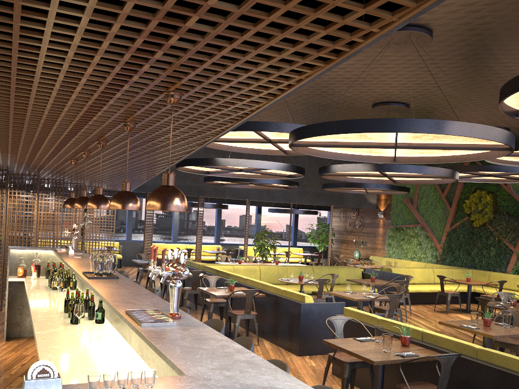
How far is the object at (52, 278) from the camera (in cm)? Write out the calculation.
Endpoints: (53, 270), (51, 288)
Real size ≈ 24.5 cm
Size in the image = √((53 - 51)² + (288 - 270)²) = 18 px
Focal length ≈ 530 px
Depth = focal length · real size / size in the image = 530 · 24.5 / 18 = 721.4 cm
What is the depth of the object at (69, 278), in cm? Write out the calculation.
Endpoints: (68, 268), (69, 286)
Real size ≈ 25.7 cm
Size in the image = √((69 - 68)² + (286 - 268)²) = 18 px
Depth = focal length · real size / size in the image = 530 · 25.7 / 18 = 756.7 cm
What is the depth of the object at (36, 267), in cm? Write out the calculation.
Endpoints: (36, 253), (36, 277)
Real size ≈ 37.0 cm
Size in the image = 277 - 253 = 24 px
Depth = focal length · real size / size in the image = 530 · 37.0 / 24 = 817.1 cm
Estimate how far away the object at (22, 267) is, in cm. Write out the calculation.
Endpoints: (22, 258), (21, 277)
Real size ≈ 30.2 cm
Size in the image = √((22 - 21)² + (277 - 258)²) = 19 px
Depth = focal length · real size / size in the image = 530 · 30.2 / 19 = 842.4 cm
